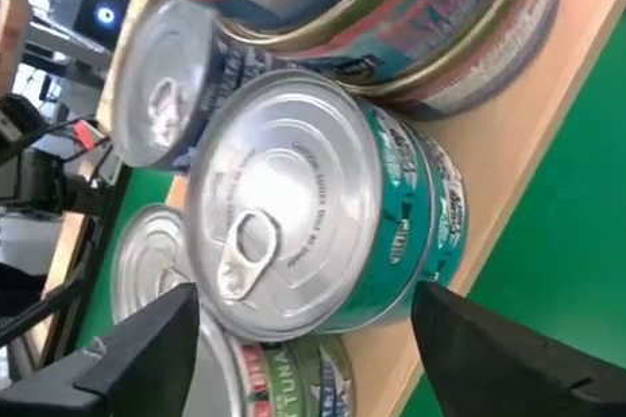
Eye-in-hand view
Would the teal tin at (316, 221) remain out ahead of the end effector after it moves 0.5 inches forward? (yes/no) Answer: yes
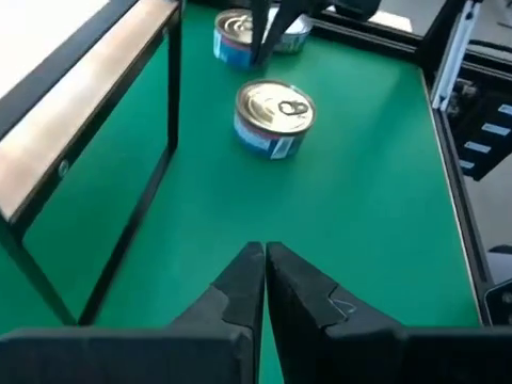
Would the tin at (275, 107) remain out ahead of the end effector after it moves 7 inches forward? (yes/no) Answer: yes
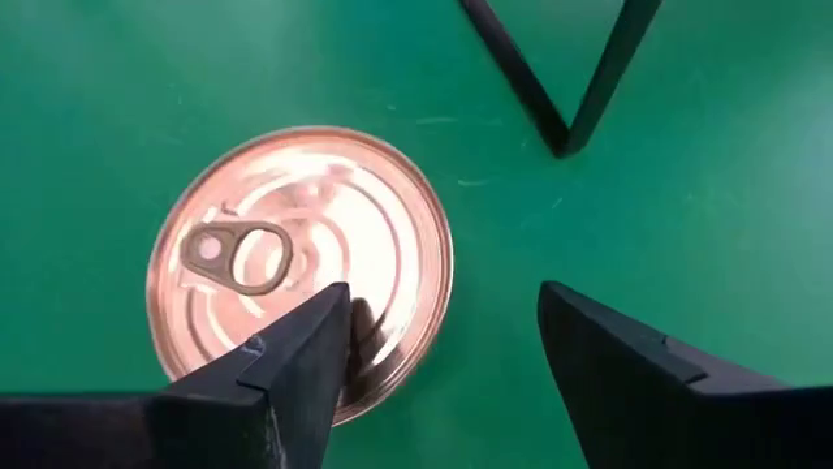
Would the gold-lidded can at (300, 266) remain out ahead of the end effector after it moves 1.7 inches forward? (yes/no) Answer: no
